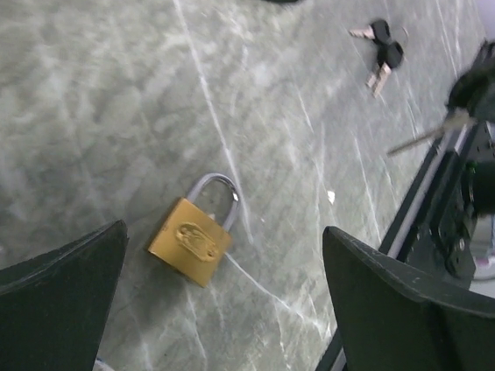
A list sorted from nearest to farthest from the camera puts the brass padlock before the key at pixel column 377, row 31. Is that order correct or wrong? -> Correct.
An arrow drawn on the photo from the key at pixel column 377, row 31 to the brass padlock points which way horizontally, right or left? -> Left.
With only the camera's flash lighting them and equally reflective surfaces, which should I tell someone will look dimmer, the brass padlock or the key at pixel column 377, row 31? -> The key.
Were the brass padlock and the key at pixel column 377, row 31 swapped, would the camera then see the key at pixel column 377, row 31 to the right or left of the brass padlock? -> Left.
Suppose the photo is turned upside down. Does the key at pixel column 377, row 31 end up nearer the top than the brass padlock? -> No.
